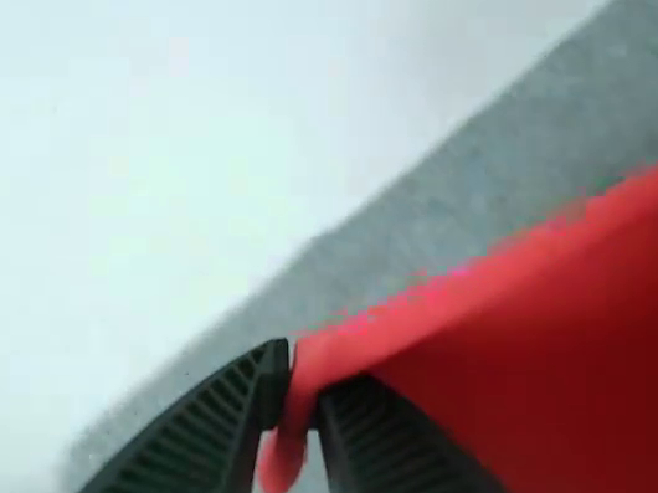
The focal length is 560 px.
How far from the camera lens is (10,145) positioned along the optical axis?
31.6cm

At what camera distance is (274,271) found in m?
0.422

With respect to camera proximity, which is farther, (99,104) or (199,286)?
(199,286)

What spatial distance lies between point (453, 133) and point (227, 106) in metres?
0.143

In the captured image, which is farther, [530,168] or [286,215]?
[286,215]

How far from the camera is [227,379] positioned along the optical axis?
11.3cm

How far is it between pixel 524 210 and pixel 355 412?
0.772 feet

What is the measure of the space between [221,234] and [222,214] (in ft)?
0.058

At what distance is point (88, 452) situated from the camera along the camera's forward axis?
50.6cm

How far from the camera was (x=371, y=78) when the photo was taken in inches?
13.14

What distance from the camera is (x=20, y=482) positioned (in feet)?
1.921

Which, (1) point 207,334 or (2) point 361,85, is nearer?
(2) point 361,85

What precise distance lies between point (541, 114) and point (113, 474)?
12.07 inches

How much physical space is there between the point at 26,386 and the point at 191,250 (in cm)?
21.2

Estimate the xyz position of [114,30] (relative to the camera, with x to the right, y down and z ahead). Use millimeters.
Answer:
(-107, -108, 284)

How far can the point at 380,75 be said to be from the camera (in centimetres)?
33.3

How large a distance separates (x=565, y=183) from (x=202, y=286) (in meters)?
0.260

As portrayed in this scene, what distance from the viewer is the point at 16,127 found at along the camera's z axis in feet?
1.015

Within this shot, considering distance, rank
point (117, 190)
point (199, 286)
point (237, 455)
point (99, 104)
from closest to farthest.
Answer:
point (237, 455) → point (99, 104) → point (117, 190) → point (199, 286)

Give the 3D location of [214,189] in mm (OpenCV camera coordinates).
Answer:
(-74, -37, 364)

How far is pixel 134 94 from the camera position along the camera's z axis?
0.310m

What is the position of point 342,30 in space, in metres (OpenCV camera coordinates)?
(0.007, -0.117, 0.308)

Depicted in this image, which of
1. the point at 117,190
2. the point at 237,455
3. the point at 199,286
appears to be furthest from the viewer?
the point at 199,286
